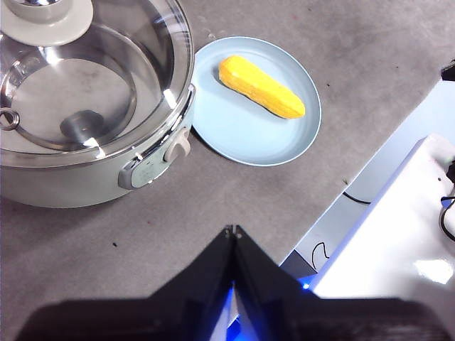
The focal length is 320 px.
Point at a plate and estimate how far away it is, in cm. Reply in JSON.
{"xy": [237, 127], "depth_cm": 43.0}
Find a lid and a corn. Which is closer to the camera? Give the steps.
Lid: pixel (82, 99), depth ≈ 35.4 cm
Corn: pixel (239, 74), depth ≈ 43.0 cm
Depths: 35.4 < 43.0
Answer: lid
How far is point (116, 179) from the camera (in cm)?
28.8
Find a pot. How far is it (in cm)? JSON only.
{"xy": [98, 90], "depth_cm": 36.0}
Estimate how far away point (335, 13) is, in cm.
55.6
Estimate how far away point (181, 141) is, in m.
0.307
